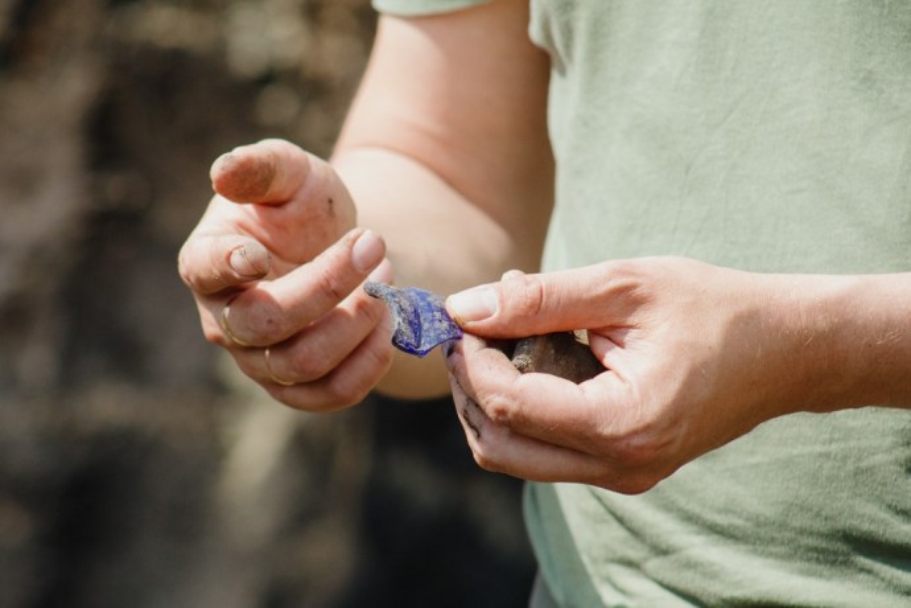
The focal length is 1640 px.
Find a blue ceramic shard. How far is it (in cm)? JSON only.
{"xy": [416, 317], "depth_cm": 57.6}
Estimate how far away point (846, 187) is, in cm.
60.2
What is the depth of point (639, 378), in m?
0.539
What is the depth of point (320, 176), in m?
0.646
